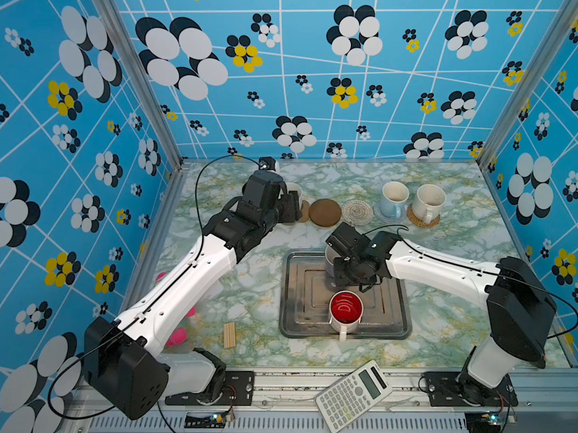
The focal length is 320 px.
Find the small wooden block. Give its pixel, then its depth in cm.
(229, 329), 82.8 cm
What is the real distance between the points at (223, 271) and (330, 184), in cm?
69.7
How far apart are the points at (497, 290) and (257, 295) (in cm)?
62.9
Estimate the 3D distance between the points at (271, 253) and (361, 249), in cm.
39.4
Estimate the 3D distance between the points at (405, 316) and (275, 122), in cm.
75.2
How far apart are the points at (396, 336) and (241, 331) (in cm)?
40.5
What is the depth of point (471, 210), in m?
1.08
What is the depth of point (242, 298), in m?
0.90
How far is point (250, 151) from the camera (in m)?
1.24
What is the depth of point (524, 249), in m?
1.03
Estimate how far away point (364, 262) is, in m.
0.61
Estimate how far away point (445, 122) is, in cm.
113.1
